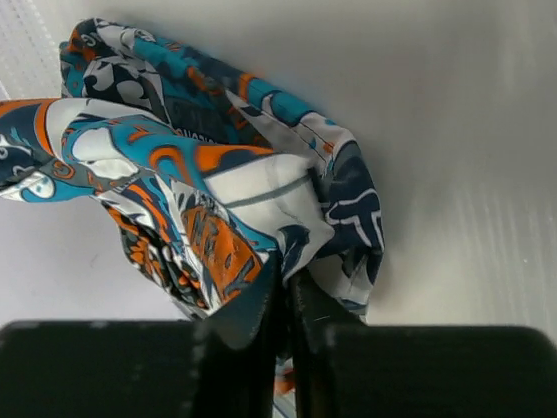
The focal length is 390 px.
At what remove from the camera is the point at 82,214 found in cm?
81.3

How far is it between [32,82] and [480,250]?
24.86 inches

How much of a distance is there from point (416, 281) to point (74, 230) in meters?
0.79

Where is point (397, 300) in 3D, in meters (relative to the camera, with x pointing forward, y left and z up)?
(0.229, -0.072, -0.056)

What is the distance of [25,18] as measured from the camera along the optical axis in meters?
0.54

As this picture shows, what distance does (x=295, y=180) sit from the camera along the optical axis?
134 millimetres

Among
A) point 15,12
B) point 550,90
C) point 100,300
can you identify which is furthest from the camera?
point 100,300

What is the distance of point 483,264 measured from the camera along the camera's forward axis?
16.8 cm

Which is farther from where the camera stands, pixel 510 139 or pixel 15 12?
pixel 15 12

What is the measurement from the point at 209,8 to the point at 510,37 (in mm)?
184

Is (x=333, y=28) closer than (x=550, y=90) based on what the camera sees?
No

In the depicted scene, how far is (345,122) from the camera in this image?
19.5 centimetres

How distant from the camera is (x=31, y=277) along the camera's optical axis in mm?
773

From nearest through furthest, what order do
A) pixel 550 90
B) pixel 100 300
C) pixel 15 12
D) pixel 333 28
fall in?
pixel 550 90 < pixel 333 28 < pixel 15 12 < pixel 100 300

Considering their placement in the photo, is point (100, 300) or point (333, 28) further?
point (100, 300)

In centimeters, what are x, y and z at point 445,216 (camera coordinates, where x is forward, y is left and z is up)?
(17.3, -7.7, -0.4)

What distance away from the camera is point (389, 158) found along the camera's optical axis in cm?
18.4

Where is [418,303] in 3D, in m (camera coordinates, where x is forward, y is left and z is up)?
(0.215, -0.080, -0.054)

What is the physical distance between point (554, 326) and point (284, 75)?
178 mm

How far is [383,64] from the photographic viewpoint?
6.39 inches

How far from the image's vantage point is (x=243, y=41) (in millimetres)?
228

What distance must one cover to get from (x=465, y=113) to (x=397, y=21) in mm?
45
